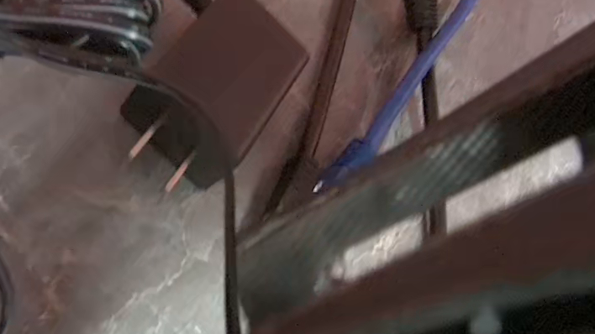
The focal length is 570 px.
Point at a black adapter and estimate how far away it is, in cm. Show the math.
Pixel: (234, 60)
Edges: (159, 151), (280, 23)
Size in pixels = √((280 − 159)² + (151 − 23)²) = 176 px
True size ≈ 5.2 cm
Depth = focal length × true size / size in pixels = 570 × 5.2 / 176 = 16.8 cm
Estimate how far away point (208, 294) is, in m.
0.16
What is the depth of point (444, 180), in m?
0.09
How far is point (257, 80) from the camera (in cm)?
16.5
